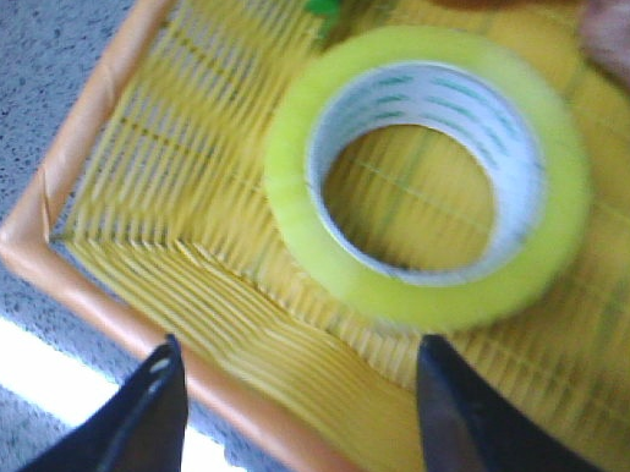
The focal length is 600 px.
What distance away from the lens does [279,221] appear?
20.4 cm

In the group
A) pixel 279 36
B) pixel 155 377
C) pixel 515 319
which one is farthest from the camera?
pixel 279 36

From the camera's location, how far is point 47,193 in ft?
0.69

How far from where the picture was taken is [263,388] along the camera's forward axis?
0.19 meters

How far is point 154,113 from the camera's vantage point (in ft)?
0.77

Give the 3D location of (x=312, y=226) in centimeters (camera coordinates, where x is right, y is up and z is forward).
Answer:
(-0.1, 0.3, 20.4)

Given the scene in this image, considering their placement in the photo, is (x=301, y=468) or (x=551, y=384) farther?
(x=551, y=384)

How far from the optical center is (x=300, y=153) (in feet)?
0.69

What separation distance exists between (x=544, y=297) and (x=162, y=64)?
0.18m

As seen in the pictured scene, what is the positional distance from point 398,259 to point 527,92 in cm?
8.3

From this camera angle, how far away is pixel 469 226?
0.848ft

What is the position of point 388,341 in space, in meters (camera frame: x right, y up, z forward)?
(0.030, -0.043, 0.248)

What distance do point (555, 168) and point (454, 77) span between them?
0.05 metres

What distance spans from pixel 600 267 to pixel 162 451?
21.2cm

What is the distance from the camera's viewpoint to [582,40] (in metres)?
0.26

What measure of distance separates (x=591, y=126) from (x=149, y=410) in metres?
0.24

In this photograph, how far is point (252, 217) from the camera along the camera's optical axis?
26.0cm

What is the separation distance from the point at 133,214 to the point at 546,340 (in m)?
0.17

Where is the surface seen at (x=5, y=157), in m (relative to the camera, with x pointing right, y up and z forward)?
(-0.149, 0.038, 0.284)

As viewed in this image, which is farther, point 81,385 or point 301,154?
point 81,385

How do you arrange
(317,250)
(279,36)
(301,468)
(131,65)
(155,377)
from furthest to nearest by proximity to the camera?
(279,36) → (131,65) → (317,250) → (301,468) → (155,377)

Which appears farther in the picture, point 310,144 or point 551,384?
point 551,384

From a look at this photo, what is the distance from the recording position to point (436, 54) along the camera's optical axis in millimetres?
223
